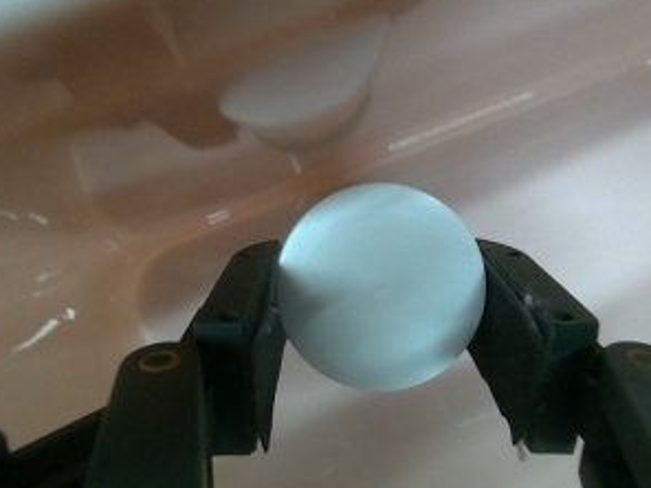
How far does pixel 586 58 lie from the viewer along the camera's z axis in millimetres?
139

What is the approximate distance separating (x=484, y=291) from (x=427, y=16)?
8.4cm

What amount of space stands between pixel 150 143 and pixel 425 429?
0.402ft

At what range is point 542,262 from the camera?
146mm

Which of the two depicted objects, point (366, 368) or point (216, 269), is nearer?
point (366, 368)

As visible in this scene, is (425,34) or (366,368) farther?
(425,34)

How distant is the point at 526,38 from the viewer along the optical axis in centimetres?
13.6

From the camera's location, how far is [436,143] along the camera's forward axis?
0.466 ft

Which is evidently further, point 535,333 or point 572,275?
point 572,275

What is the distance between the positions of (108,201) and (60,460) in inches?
3.68

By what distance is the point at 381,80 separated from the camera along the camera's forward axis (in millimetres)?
137

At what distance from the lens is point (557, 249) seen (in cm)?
14.6

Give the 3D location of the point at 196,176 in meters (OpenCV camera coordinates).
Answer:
(-0.038, -0.020, 0.142)

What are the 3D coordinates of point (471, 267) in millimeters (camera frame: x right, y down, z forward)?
(27, 4, 88)

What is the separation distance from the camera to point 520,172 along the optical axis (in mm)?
143

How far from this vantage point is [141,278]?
0.476 feet

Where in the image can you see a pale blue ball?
(377, 286)
